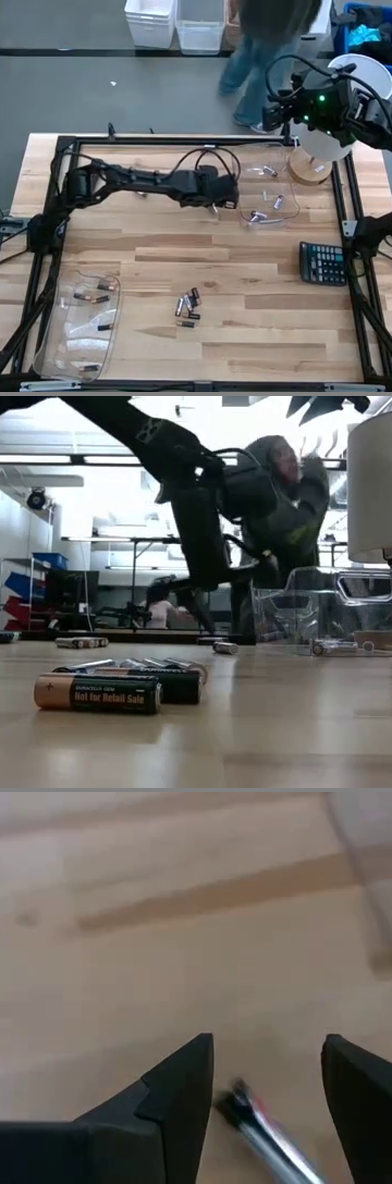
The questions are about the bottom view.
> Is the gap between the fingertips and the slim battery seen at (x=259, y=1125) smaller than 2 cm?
No.
